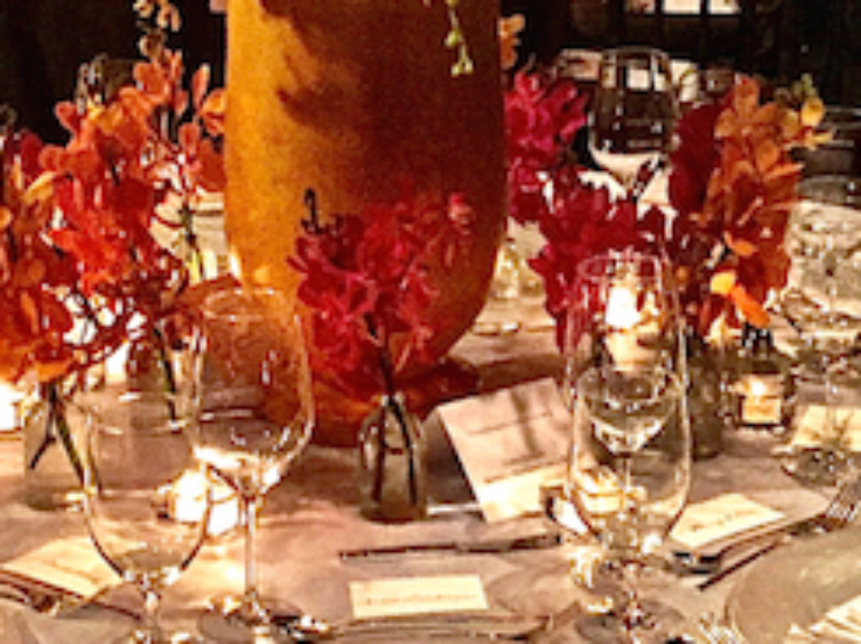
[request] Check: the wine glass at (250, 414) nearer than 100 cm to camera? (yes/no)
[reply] No
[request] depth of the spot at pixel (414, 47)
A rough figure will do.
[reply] Roughly 249 cm.
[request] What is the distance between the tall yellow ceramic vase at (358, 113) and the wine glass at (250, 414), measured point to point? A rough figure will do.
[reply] Around 30 cm, point to point.
